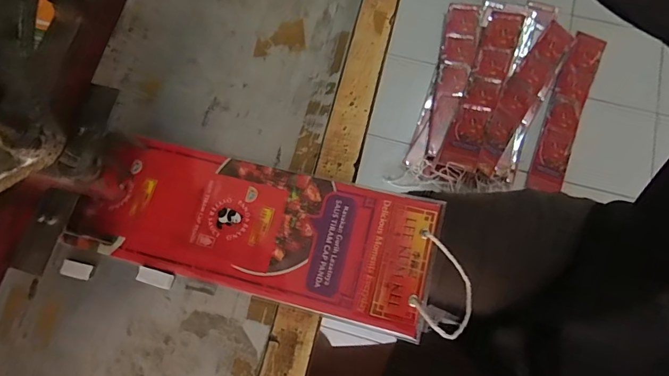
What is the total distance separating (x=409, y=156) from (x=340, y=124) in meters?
0.970

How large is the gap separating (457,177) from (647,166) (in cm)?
62.6

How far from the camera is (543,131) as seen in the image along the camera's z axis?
4.402 feet

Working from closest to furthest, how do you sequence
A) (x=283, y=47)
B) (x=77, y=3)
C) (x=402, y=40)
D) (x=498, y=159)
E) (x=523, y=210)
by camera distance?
(x=77, y=3) → (x=283, y=47) → (x=523, y=210) → (x=498, y=159) → (x=402, y=40)

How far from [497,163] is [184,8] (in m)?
1.062

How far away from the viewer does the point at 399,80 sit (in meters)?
1.405

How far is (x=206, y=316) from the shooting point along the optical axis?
1.094ft

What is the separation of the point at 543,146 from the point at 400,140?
18.02 inches

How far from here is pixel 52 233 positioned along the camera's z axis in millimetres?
316

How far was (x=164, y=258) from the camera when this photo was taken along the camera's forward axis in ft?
1.124

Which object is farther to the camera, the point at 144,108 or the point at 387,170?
the point at 387,170

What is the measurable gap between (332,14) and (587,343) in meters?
0.387

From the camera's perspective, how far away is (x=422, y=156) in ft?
4.306

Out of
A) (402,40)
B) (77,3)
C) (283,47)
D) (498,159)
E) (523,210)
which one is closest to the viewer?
(77,3)

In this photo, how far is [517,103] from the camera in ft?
4.346

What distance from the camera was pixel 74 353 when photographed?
330mm

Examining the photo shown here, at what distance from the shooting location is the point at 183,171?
36.7cm

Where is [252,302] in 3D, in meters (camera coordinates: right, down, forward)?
(-0.066, 0.093, 0.335)

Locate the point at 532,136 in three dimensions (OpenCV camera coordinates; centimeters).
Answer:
(63.1, -16.4, 132.5)

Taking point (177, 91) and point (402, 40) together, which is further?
point (402, 40)

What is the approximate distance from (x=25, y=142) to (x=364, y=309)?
24.5 centimetres

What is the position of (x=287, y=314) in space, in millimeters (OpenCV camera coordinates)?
(-38, 103, 337)

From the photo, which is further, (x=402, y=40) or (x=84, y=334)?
(x=402, y=40)
